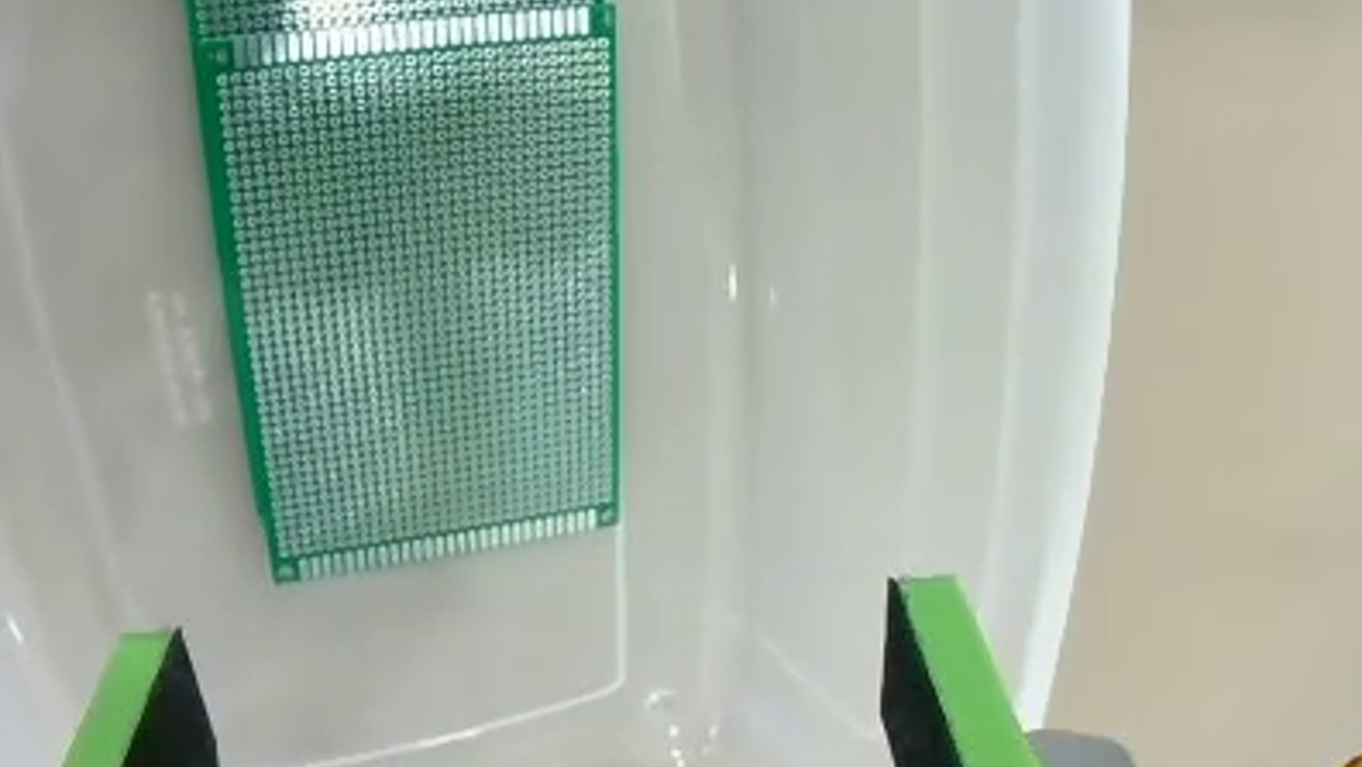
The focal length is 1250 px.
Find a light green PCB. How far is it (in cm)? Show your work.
Location: (404, 80)
Endpoints: (222, 266), (618, 218)
Size in the image = √((618 - 222)² + (266 - 218)²) = 399 px
Physical size ≈ 8.3 cm
Depth = focal length × physical size / size in the image = 1250 × 8.3 / 399 = 26.0 cm
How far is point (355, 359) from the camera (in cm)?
26.0
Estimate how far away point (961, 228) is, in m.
0.20
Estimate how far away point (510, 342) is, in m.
0.27
